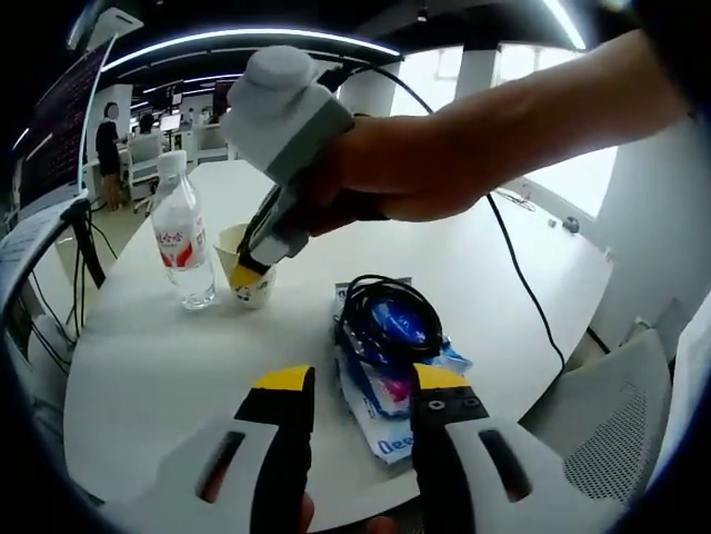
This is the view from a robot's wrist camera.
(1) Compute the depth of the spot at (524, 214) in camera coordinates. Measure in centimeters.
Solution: 103.0 centimeters from the camera.
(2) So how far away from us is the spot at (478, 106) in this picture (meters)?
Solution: The spot at (478, 106) sits about 0.088 meters away.
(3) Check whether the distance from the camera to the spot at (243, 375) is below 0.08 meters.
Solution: No
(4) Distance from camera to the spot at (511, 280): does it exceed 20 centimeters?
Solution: Yes
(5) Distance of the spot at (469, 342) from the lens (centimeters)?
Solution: The depth is 25.9 centimeters.
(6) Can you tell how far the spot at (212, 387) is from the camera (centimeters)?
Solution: The depth is 15.8 centimeters.
